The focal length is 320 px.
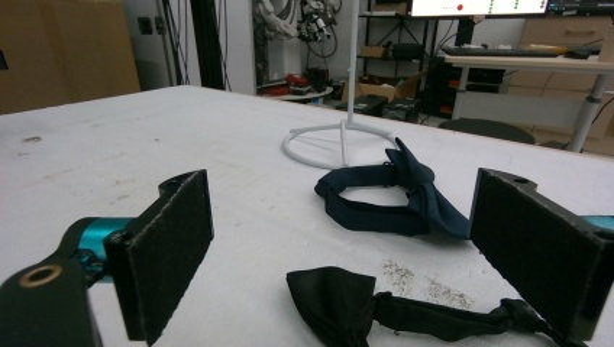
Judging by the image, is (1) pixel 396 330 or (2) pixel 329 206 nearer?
(1) pixel 396 330

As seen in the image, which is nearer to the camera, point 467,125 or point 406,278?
point 406,278

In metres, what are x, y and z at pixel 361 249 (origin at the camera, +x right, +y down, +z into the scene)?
(0.035, 0.050, 0.204)

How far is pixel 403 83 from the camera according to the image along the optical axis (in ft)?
8.098

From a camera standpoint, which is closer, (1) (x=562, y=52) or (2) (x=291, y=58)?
(1) (x=562, y=52)

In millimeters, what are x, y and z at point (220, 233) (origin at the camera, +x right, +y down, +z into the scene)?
(-60, 42, 219)

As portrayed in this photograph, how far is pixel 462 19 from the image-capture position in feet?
5.153

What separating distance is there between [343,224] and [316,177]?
8.2 cm

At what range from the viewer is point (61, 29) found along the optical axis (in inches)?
62.02

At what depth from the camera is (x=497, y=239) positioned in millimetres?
88

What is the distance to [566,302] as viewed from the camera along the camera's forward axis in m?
0.066

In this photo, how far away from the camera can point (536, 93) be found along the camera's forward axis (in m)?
1.839

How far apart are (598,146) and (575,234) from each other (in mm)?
2722

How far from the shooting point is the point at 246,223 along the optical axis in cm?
23.1

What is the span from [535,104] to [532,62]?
50.1cm

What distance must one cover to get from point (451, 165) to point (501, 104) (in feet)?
5.429

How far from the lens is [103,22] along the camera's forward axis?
1709 mm
